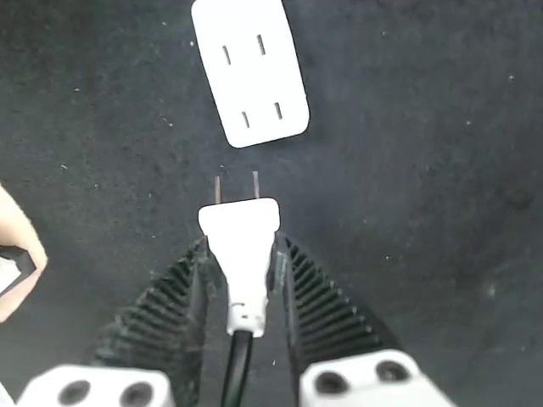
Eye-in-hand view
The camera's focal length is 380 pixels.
point (297, 50) or point (225, 339) nearer to camera
Return JSON.

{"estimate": "point (297, 50)"}

point (277, 387) or point (389, 228) nearer to camera
Return JSON.

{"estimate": "point (389, 228)"}

point (154, 110) or point (452, 310) nearer to camera
Return JSON.

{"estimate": "point (154, 110)"}

